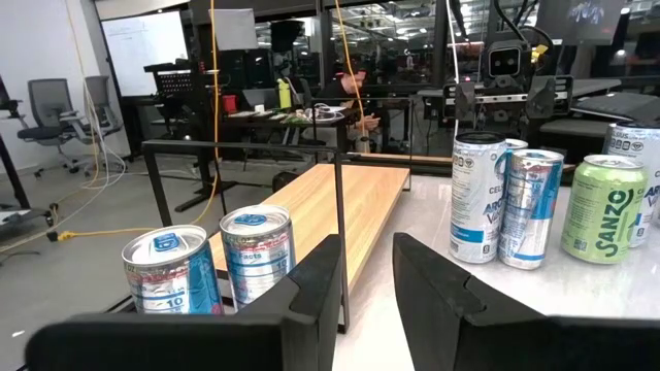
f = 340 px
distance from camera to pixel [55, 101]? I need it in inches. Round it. 139 inches
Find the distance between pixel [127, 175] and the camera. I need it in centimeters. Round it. 386 centimeters
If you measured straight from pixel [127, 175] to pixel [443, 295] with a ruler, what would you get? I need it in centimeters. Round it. 450 centimeters
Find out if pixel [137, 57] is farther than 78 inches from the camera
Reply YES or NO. YES
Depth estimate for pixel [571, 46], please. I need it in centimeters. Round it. 95 centimeters
